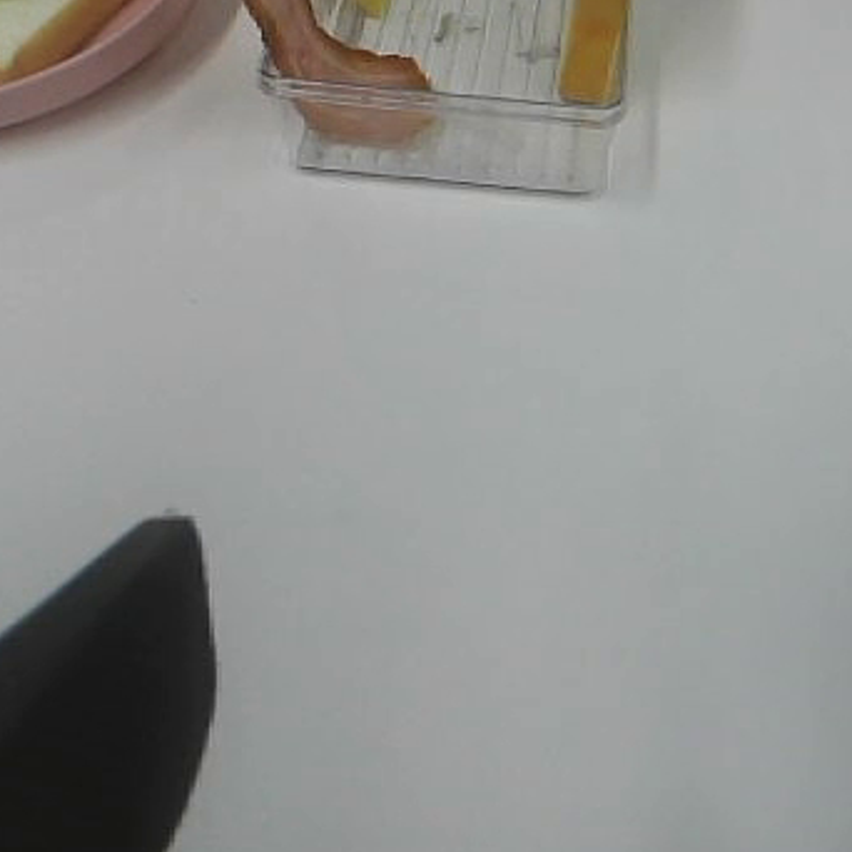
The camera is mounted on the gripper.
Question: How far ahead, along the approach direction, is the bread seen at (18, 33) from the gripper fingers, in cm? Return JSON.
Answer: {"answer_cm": 38.3}

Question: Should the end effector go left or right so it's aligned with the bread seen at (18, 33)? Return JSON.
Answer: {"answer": "left"}

